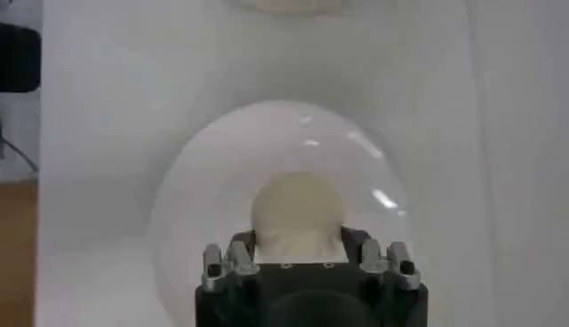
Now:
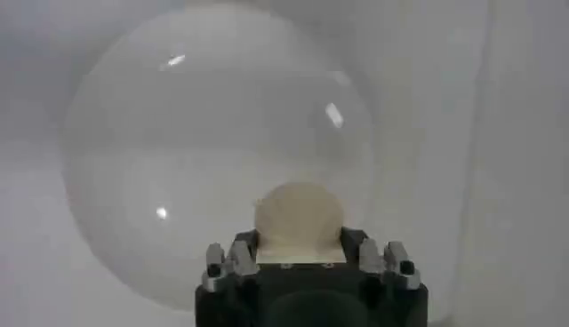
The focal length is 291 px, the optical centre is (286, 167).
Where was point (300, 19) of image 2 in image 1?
[328, 102]
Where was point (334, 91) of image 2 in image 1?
[366, 157]
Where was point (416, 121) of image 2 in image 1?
[436, 172]
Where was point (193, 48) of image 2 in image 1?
[248, 137]
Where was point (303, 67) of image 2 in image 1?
[338, 141]
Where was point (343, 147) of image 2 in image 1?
[379, 203]
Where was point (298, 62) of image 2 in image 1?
[333, 137]
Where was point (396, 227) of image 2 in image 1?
[436, 269]
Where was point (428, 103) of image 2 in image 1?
[443, 155]
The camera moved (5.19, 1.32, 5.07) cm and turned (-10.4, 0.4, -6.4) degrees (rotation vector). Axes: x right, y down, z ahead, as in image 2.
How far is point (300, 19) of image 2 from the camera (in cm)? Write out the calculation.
Match in image 1: (328, 102)
Lens distortion: small
With the camera's turn undone = (328, 102) rotated by (10.4, -0.4, 6.4) degrees = (339, 49)
Disparity in x = 339 - 300 = 39 px
Pixels from centre = 339 - 286 = 53 px
Depth = (focal length * move right - pixels from centre * move ahead) / disparity = (291 * 5.19 - 53 * 5.07) / 39 = (1510.29 - 268.71) / 39 = 1241.58 / 39 = 31.8 cm
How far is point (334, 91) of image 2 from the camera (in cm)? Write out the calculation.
Match in image 1: (366, 157)
Lens distortion: small
With the camera's turn undone = (366, 157) rotated by (10.4, -0.4, 6.4) degrees = (369, 113)
Disparity in x = 369 - 334 = 35 px
Pixels from centre = 369 - 286 = 83 px
Depth = (focal length * move right - pixels from centre * move ahead) / disparity = (291 * 5.19 - 83 * 5.07) / 35 = (1510.29 - 420.81) / 35 = 1089.48 / 35 = 31.1 cm
